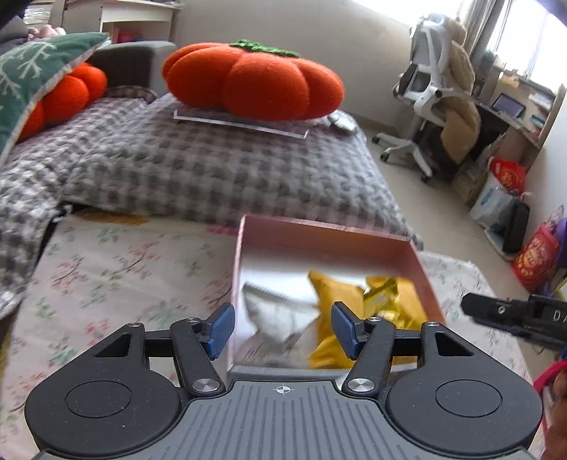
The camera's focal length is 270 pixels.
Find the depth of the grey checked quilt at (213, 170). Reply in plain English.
In this image, the depth of the grey checked quilt at (213, 170) is roughly 338 mm.

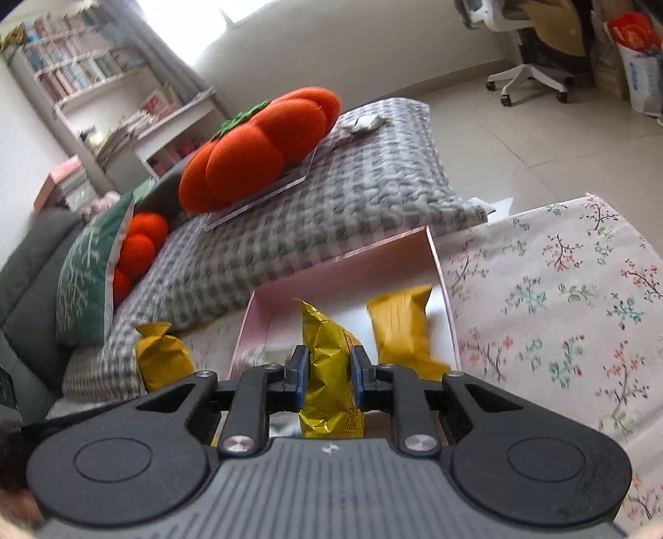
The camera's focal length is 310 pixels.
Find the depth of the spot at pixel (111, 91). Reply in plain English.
In this image, the depth of the spot at pixel (111, 91) is roughly 1333 mm.

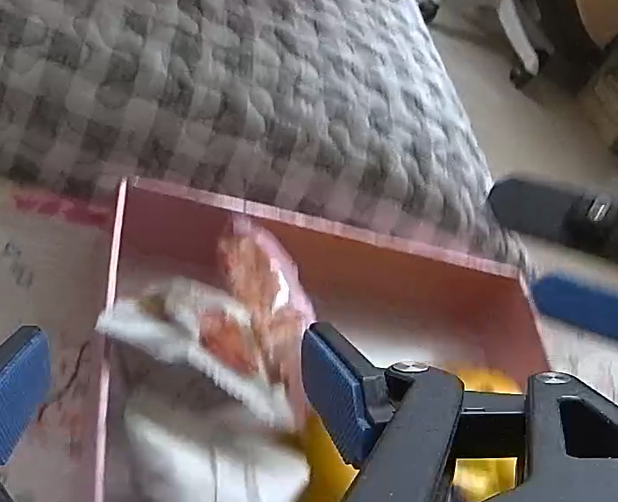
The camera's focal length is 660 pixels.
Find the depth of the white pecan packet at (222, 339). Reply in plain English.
In this image, the depth of the white pecan packet at (222, 339) is roughly 244 mm.

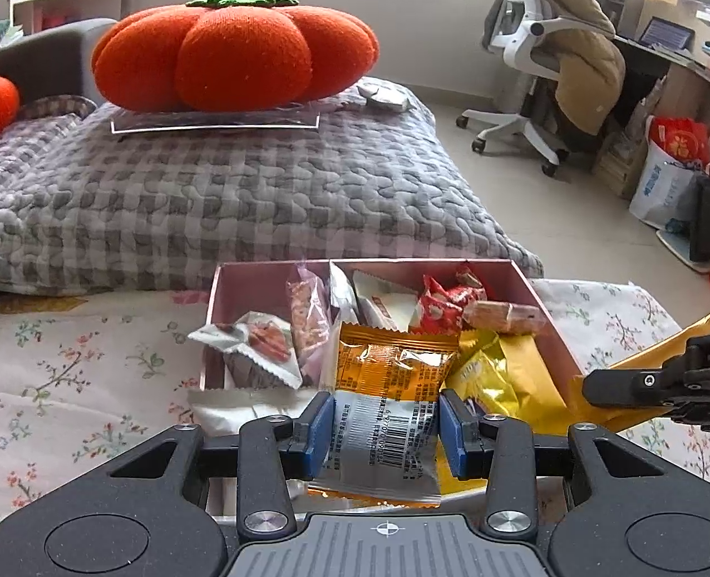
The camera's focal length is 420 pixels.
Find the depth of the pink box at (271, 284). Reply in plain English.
In this image, the depth of the pink box at (271, 284) is roughly 315 mm.

